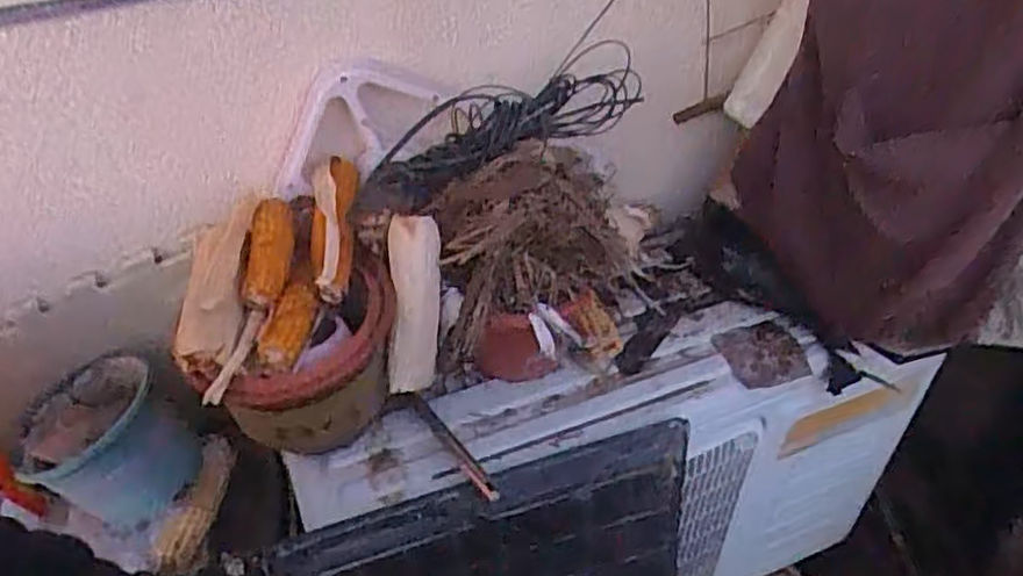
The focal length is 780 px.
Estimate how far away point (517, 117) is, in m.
0.728
